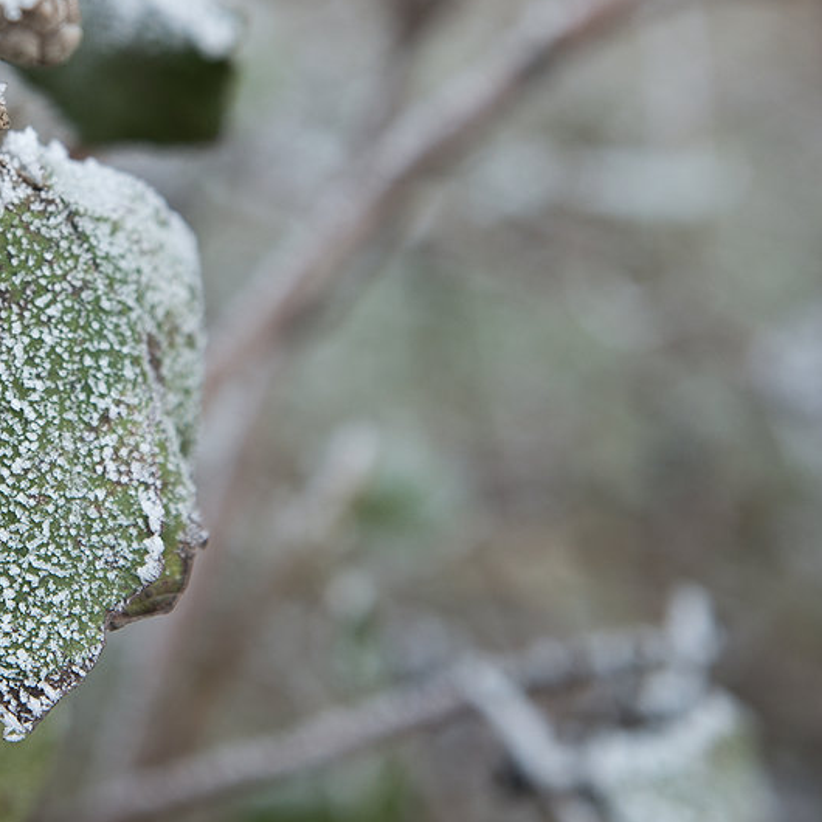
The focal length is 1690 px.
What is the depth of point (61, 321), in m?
0.100
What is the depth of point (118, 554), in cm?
10.0
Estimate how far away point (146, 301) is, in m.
0.104
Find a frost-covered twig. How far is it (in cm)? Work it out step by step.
Location: (427, 714)
Edges: (79, 816), (708, 649)
Span in the image = sqrt((708 - 79)**2 + (816 - 649)**2) = 651 px
True span ~ 7.3 cm
Depth = focal length * true span / span in the image = 1690 * 7.3 / 651 = 19.0 cm
